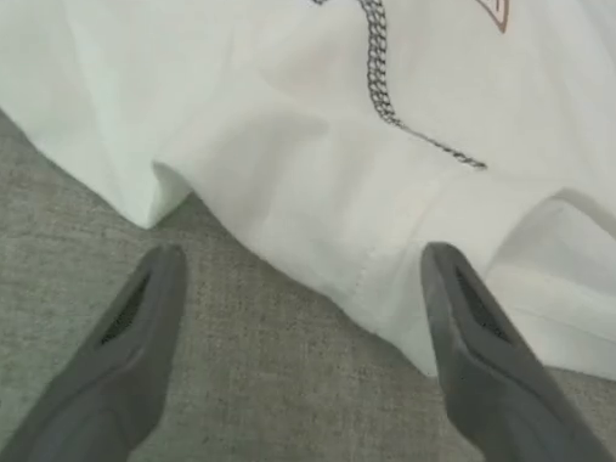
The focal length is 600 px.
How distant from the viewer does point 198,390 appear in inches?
4.63

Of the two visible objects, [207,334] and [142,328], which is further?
[207,334]

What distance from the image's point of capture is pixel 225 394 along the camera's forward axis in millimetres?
120

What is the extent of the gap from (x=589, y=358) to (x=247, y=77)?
0.388 feet

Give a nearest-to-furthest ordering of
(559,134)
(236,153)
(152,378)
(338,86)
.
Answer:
(152,378) < (236,153) < (338,86) < (559,134)

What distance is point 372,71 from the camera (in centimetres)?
15.3

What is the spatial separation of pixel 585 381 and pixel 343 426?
0.262ft

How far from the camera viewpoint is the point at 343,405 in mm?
130

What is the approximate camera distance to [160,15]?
0.14 m

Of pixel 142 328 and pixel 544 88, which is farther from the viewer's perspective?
pixel 544 88

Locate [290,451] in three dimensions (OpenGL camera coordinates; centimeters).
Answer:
(-0.3, -4.5, -12.1)

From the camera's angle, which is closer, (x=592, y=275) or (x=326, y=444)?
(x=326, y=444)

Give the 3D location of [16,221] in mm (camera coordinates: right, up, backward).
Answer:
(-56, 2, -115)

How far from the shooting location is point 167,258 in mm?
103

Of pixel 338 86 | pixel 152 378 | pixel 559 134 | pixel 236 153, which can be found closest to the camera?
pixel 152 378

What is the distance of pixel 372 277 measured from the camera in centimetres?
12.4

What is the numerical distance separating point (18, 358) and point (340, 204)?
0.07m

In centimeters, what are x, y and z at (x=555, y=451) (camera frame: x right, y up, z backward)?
(2.9, -2.6, -6.8)

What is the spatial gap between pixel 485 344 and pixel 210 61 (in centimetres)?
9.6

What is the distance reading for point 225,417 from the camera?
0.387 ft

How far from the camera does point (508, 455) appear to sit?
73mm

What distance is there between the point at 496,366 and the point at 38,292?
3.24 inches

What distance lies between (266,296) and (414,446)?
0.156 feet
